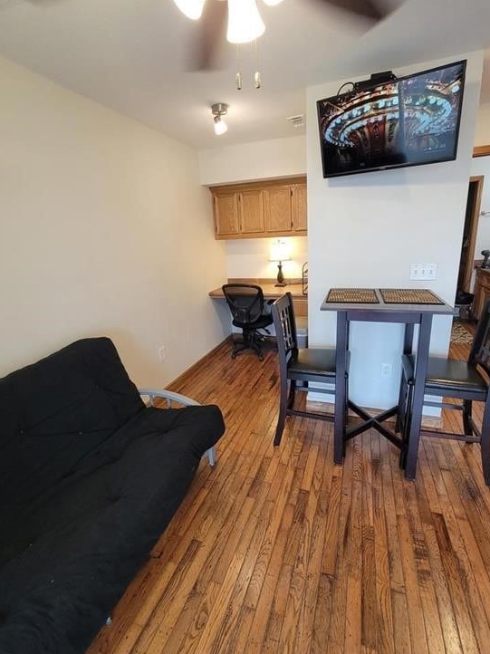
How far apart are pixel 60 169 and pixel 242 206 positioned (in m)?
2.27

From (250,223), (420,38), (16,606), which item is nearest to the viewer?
(16,606)

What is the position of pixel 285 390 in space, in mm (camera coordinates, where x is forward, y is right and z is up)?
(2195, 287, -440)

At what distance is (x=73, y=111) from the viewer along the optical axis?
208 centimetres

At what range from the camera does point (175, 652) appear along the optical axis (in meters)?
1.22

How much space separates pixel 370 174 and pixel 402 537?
222 centimetres

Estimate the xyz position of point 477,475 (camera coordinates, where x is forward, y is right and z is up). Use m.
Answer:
(1.95, 1.45, -0.92)

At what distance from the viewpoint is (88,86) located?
2.01 metres

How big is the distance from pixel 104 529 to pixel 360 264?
221 centimetres

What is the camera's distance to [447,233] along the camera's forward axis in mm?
2119

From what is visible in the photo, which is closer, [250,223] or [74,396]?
[74,396]

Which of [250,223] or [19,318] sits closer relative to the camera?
[19,318]

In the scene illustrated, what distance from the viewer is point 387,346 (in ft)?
8.07

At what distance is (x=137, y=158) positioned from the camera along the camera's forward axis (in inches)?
105

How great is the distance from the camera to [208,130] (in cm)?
296

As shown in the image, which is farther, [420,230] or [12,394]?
[420,230]

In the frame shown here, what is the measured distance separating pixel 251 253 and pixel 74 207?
2.55 m

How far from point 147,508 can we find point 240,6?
6.24 feet

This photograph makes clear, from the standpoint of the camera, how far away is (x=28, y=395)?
1661 millimetres

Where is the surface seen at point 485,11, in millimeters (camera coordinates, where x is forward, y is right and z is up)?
(1440, 1146, 1508)

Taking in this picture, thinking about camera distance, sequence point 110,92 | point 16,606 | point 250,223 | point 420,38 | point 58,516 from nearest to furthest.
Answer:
1. point 16,606
2. point 58,516
3. point 420,38
4. point 110,92
5. point 250,223

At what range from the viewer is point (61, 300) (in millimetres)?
2083

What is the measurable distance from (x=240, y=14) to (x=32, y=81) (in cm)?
151
